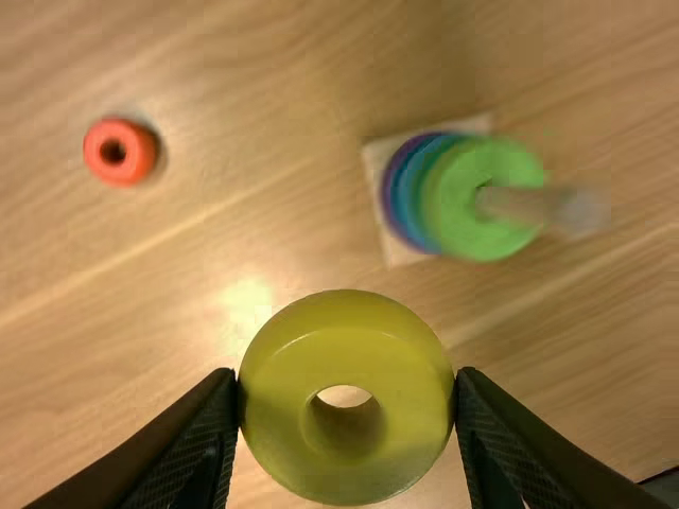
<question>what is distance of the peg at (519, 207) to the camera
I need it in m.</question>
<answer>around 0.132 meters</answer>
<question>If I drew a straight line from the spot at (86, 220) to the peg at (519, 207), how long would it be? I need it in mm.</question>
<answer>around 283 millimeters</answer>
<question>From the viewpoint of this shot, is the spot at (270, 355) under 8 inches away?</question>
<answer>yes</answer>
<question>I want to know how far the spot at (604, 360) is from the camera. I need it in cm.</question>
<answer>around 31.5 centimeters</answer>
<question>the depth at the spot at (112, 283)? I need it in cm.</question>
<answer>around 29.7 centimeters</answer>
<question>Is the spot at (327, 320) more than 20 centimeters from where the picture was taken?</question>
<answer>no</answer>
